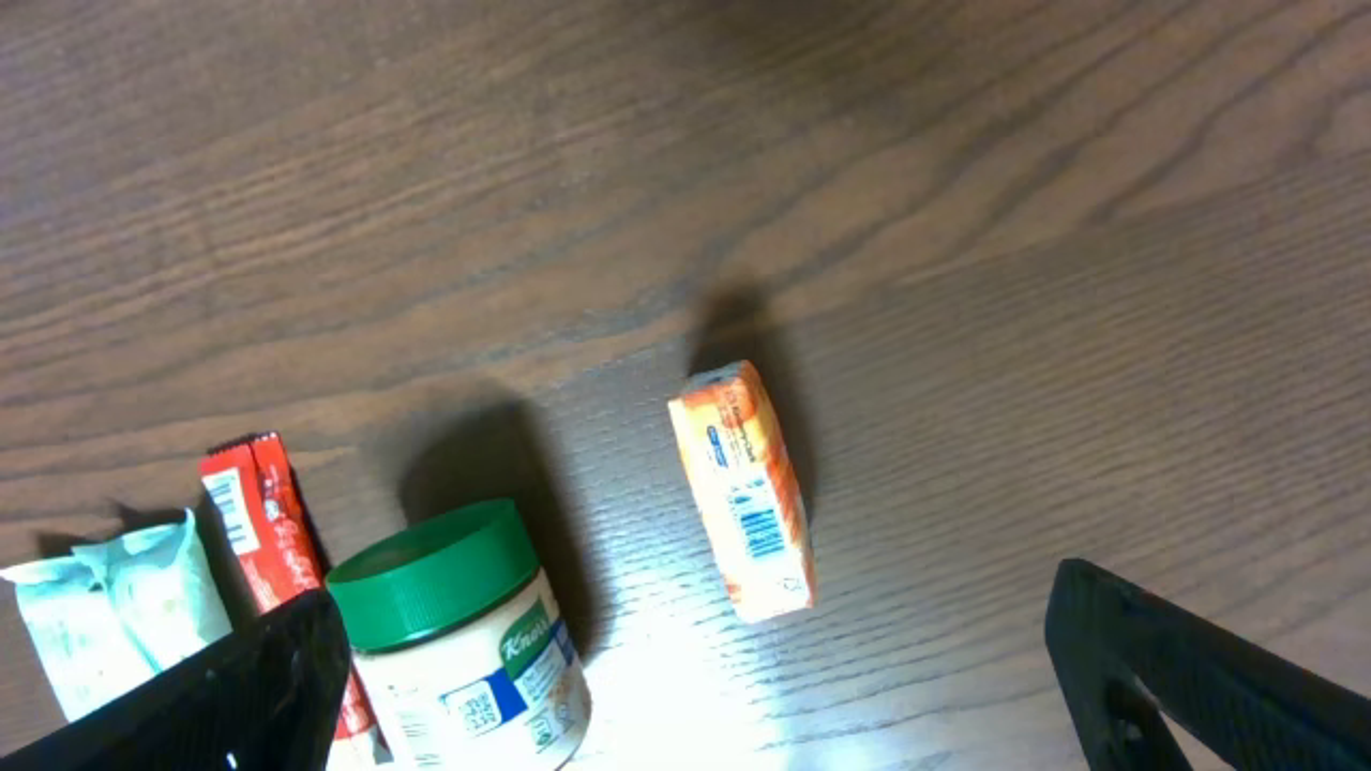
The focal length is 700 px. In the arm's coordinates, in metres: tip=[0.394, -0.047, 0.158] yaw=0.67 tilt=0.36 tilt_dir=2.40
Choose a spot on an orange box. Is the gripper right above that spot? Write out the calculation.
Orange box: pixel (731, 442)
Spot straight below the gripper: (703, 471)
Offset right in the image ≈ 0.008 m
Offset up in the image ≈ 0.009 m
Image right, in the arm's axes = (cos(yaw), sin(yaw)) = (cos(0.67), sin(0.67)) = (0.784, 0.621)
Image up, in the arm's axes = (-sin(yaw), cos(yaw)) = (-0.621, 0.784)
Move = offset right * image right + offset up * image up = 0.008 * (0.784, 0.621) + 0.009 * (-0.621, 0.784) = (0.001, 0.012) m
Target = tip + move = (0.394, -0.047) + (0.001, 0.012) = (0.395, -0.035) m
Length of the move = sqrt(0.001^2 + 0.012^2) = 0.012 m
Lined up (within 0.02 m)? 0.012 < 0.02, so yes
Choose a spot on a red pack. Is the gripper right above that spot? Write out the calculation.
Red pack: pixel (245, 470)
Spot straight below the gripper: (703, 471)
Offset right in the image ≈ -0.180 m
Offset up in the image ≈ -0.013 m
Image right, in the arm's axes = (cos(yaw), sin(yaw)) = (cos(0.67), sin(0.67)) = (0.784, 0.621)
Image up, in the arm's axes = (-sin(yaw), cos(yaw)) = (-0.621, 0.784)
Move = offset right * image right + offset up * image up = -0.180 * (0.784, 0.621) + (-0.013) * (-0.621, 0.784) = (-0.133, -0.122) m
Target = tip + move = (0.394, -0.047) + (-0.133, -0.122) = (0.261, -0.169) m
Length of the move = sqrt((-0.133)^2 + (-0.122)^2) = 0.180 m
Lined up (within 0.02 m)? 0.180 >= 0.02, so no
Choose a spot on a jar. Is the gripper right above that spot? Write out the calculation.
Jar: pixel (463, 654)
Spot straight below the gripper: (703, 471)
Offset right in the image ≈ -0.071 m
Offset up in the image ≈ -0.056 m
Image right, in the arm's axes = (cos(yaw), sin(yaw)) = (cos(0.67), sin(0.67)) = (0.784, 0.621)
Image up, in the arm's axes = (-sin(yaw), cos(yaw)) = (-0.621, 0.784)
Move = offset right * image right + offset up * image up = -0.071 * (0.784, 0.621) + (-0.056) * (-0.621, 0.784) = (-0.021, -0.088) m
Target = tip + move = (0.394, -0.047) + (-0.021, -0.088) = (0.373, -0.135) m
Length of the move = sqrt((-0.021)^2 + (-0.088)^2) = 0.090 m
Lined up (within 0.02 m)? 0.090 >= 0.02, so no
